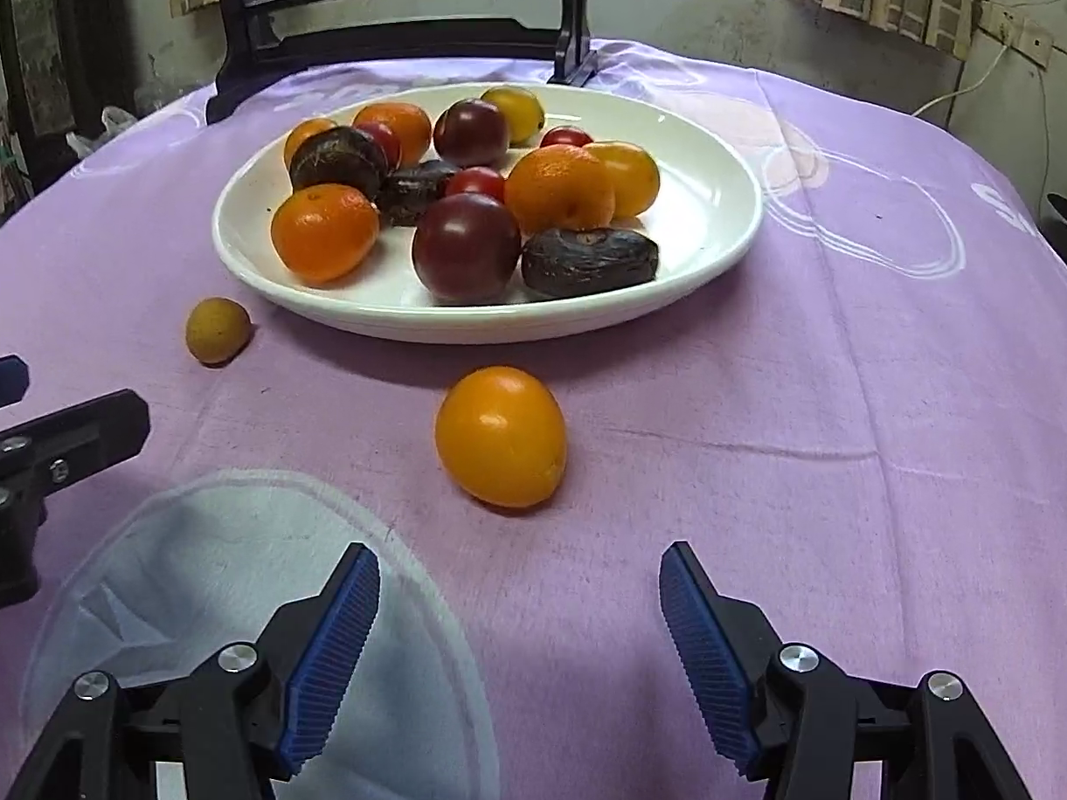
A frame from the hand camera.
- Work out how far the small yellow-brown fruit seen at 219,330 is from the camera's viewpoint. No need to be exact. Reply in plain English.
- The small yellow-brown fruit seen at 219,330 sits 0.18 m from the camera.
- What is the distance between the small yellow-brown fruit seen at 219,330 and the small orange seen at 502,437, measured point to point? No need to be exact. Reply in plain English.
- From the small yellow-brown fruit seen at 219,330 to the small orange seen at 502,437 it is 0.12 m.
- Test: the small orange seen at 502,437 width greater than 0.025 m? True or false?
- True.
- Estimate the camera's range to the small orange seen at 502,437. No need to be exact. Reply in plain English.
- The small orange seen at 502,437 sits 0.14 m from the camera.
